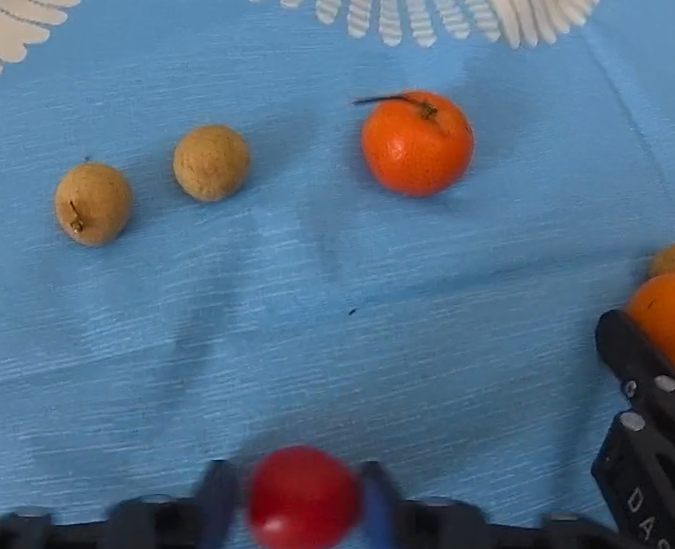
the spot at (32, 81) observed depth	21 cm.
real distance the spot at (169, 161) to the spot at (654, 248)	19 cm.
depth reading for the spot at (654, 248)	21 cm.
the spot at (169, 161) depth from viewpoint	20 cm.
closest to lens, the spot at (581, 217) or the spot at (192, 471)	The spot at (192, 471).
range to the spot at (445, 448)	17 cm.
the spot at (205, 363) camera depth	17 cm.
